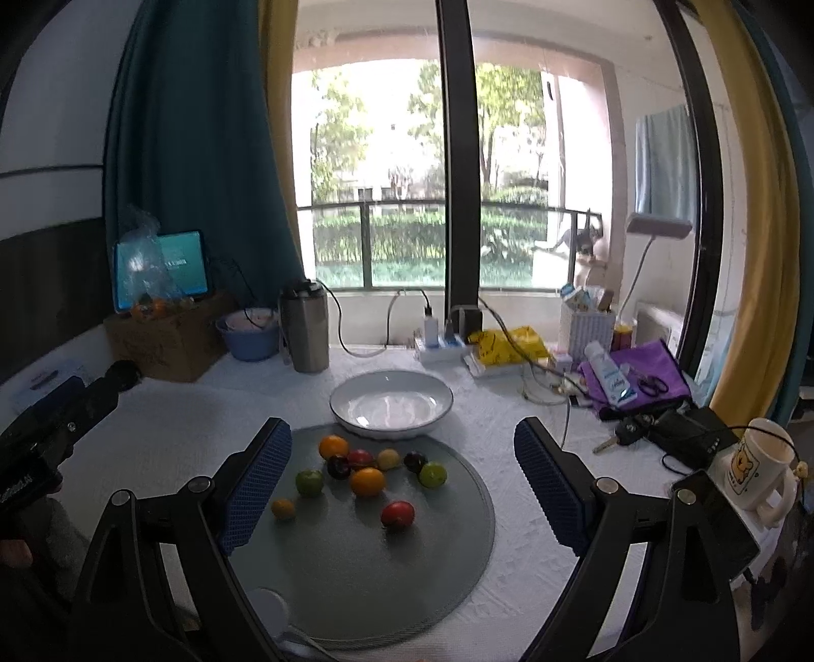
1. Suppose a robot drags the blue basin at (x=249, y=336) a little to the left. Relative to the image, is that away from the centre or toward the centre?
Away from the centre
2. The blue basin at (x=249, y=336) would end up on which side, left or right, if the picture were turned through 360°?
Left
